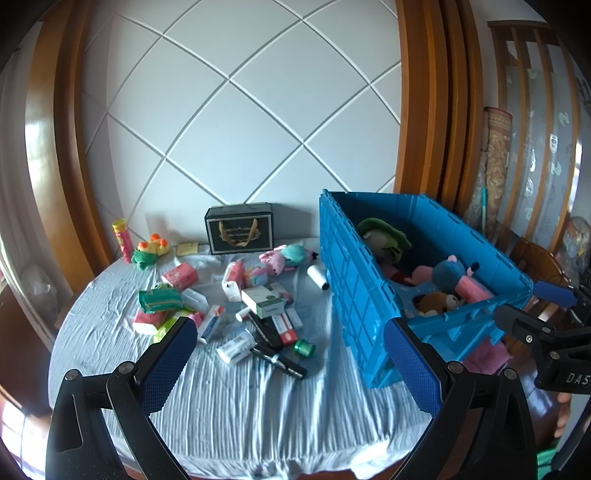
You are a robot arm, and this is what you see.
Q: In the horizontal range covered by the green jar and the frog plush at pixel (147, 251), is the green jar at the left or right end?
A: right
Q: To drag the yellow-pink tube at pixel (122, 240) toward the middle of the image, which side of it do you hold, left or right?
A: right
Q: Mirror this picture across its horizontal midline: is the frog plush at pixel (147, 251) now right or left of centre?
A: left
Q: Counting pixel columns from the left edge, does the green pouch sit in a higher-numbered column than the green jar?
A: no
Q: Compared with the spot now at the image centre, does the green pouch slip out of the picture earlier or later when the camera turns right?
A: earlier
